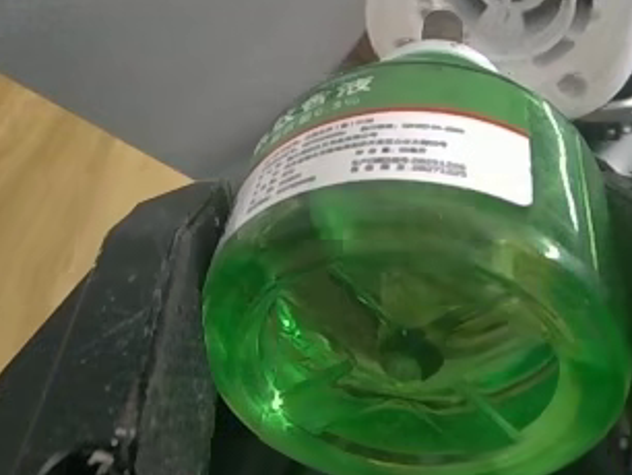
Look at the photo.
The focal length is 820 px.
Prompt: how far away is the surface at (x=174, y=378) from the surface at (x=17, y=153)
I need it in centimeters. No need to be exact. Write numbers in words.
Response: fifty-one centimetres

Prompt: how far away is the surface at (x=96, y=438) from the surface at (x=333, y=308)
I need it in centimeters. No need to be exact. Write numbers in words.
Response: three centimetres

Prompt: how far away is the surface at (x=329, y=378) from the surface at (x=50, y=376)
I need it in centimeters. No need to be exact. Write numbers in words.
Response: four centimetres

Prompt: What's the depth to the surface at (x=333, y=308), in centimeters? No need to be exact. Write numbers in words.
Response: eight centimetres

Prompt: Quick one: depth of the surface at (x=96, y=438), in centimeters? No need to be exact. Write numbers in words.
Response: six centimetres

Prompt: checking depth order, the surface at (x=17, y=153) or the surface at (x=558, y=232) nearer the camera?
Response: the surface at (x=558, y=232)

